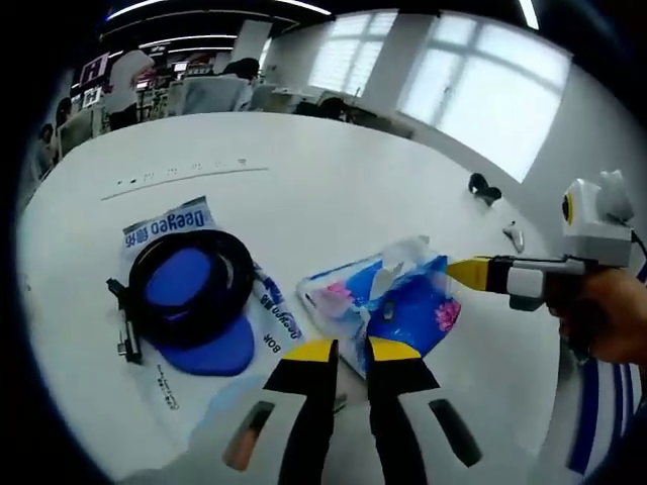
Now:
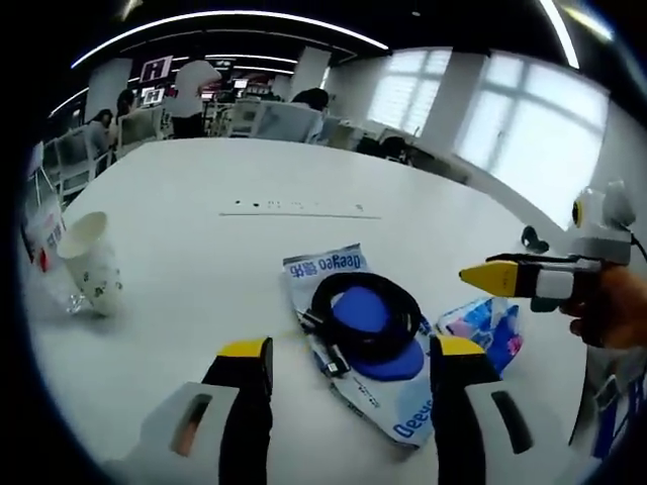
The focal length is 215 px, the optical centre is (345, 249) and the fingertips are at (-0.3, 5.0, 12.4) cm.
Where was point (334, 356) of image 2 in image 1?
[128, 336]
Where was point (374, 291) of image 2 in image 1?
[205, 251]
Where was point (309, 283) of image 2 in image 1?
[135, 252]
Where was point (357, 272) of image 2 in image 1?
[195, 231]
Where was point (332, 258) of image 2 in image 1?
[167, 219]
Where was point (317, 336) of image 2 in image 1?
[124, 312]
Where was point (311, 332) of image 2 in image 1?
[122, 307]
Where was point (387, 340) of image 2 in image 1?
[198, 314]
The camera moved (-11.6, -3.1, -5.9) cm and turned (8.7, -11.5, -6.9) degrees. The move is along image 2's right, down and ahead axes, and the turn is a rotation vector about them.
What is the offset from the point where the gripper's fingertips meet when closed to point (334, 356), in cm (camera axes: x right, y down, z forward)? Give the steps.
In image 1: (128, 336)
Lens distortion: too large to triangulate
Depth by eye ≈ 14.8 cm
Right of the camera ≈ -0.8 cm
Down from the camera ≈ 8.1 cm
From the fingertips = (right, down, depth) - fingertips = (-0.8, 8.1, 14.8) - (-0.3, 5.0, 12.4) = (-0.5, 3.1, 2.4) cm
Between the fingers? no
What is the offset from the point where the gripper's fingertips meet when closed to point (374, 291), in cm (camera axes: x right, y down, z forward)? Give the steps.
In image 1: (205, 251)
Lens distortion: too large to triangulate
Depth by eye ≈ 22.8 cm
Right of the camera ≈ 3.2 cm
Down from the camera ≈ 4.6 cm
From the fingertips = (right, down, depth) - fingertips = (3.2, 4.6, 22.8) - (-0.3, 5.0, 12.4) = (3.5, -0.4, 10.4) cm
Between the fingers? no
